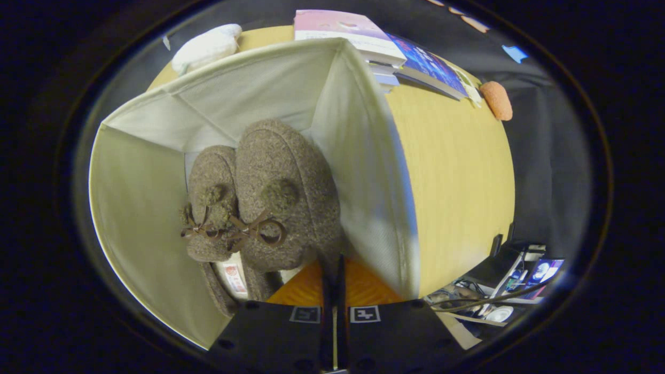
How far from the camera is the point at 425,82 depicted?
0.809ft

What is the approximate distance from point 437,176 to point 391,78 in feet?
0.699

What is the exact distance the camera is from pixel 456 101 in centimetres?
32.7

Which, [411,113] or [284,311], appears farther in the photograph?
[411,113]

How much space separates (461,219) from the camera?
0.284 m

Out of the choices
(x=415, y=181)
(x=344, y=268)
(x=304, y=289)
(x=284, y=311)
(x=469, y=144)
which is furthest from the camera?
(x=469, y=144)

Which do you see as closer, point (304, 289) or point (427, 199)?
point (304, 289)

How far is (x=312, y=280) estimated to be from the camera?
9.8cm

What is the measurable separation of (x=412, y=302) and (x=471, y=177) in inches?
14.81

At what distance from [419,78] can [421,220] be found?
300mm

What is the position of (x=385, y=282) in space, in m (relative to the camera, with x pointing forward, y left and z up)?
(0.091, -0.033, -0.069)

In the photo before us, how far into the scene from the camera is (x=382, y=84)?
9.09 inches

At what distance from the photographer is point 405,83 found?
0.282 metres

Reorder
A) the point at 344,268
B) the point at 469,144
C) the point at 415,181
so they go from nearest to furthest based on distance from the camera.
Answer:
the point at 344,268
the point at 415,181
the point at 469,144

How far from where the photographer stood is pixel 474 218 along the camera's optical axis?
0.296 m

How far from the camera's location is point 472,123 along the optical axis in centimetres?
33.4

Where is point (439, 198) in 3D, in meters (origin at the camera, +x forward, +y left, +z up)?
(0.270, -0.190, -0.022)

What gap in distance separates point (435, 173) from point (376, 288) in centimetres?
26.2

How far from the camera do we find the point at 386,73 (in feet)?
0.718

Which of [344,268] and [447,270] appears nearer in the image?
[344,268]

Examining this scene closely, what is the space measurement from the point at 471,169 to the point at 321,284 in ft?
1.319

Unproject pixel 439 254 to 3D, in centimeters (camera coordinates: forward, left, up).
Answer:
(26.5, -20.3, -14.5)

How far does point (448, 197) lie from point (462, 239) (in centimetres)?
12.0
